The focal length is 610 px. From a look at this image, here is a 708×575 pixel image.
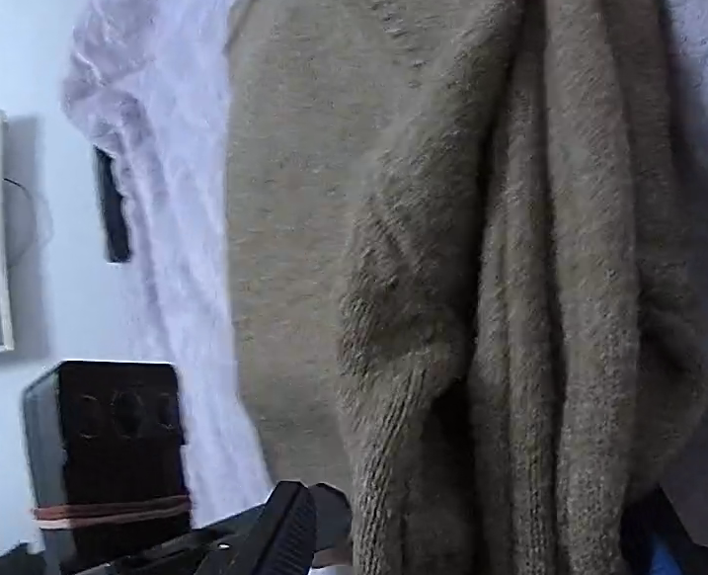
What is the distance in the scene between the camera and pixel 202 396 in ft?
1.865

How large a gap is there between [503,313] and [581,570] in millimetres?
48

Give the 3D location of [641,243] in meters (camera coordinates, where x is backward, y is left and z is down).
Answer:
(-0.098, -0.050, -0.008)

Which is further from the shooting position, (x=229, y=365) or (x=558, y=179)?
(x=229, y=365)

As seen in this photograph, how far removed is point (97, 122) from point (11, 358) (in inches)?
42.07

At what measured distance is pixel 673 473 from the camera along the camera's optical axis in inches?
4.33

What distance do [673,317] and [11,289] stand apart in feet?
5.732

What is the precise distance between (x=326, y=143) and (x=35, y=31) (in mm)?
1919

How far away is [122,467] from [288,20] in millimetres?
187

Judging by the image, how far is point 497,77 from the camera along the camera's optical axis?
107 millimetres

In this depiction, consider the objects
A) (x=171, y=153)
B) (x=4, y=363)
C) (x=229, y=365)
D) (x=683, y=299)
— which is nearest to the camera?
(x=683, y=299)

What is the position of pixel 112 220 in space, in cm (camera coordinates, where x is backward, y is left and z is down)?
(-88.9, 37.7, -10.6)

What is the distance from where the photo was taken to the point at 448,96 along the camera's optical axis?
10.9 centimetres

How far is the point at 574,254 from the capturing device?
9.6cm

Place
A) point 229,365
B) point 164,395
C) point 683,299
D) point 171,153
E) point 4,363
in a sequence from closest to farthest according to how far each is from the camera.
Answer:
1. point 683,299
2. point 164,395
3. point 229,365
4. point 171,153
5. point 4,363

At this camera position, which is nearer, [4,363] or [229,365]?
[229,365]

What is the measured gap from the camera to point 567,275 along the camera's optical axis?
0.319 ft

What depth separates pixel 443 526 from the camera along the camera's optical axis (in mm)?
111

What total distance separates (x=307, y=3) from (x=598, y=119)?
0.375ft

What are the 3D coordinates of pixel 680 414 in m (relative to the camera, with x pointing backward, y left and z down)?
(-0.096, -0.058, 0.022)

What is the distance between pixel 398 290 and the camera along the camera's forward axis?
0.112m

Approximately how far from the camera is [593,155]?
95 mm

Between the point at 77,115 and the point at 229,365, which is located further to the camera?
the point at 77,115
